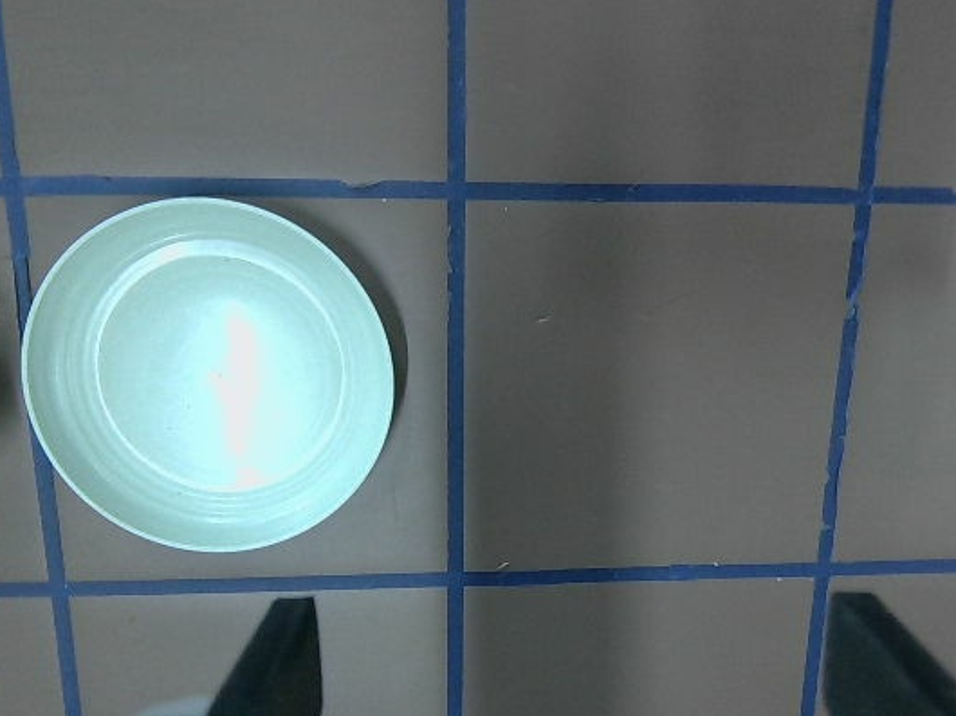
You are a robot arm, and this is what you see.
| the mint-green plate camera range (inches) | 19 |
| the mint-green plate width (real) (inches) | 8 |
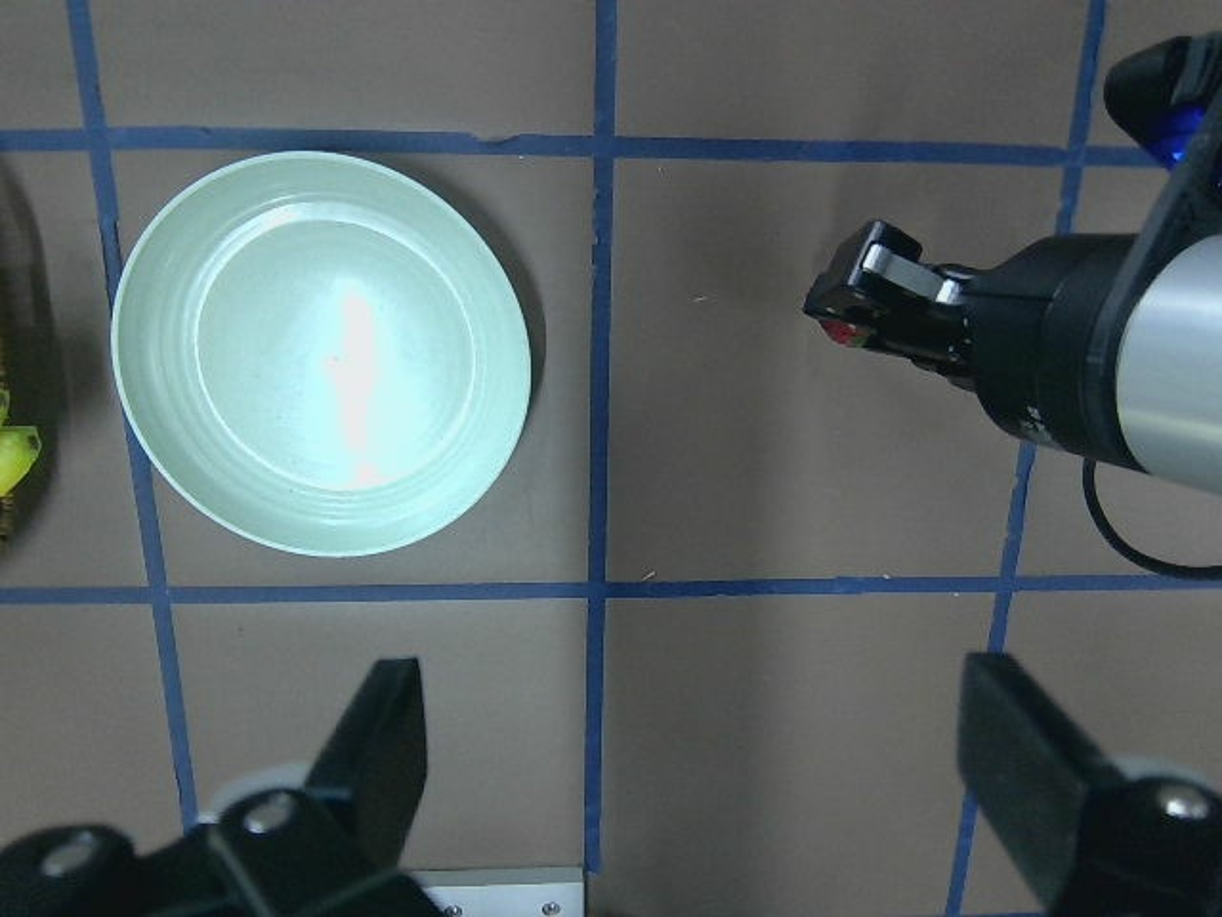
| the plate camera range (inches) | 18 |
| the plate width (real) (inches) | 8 |
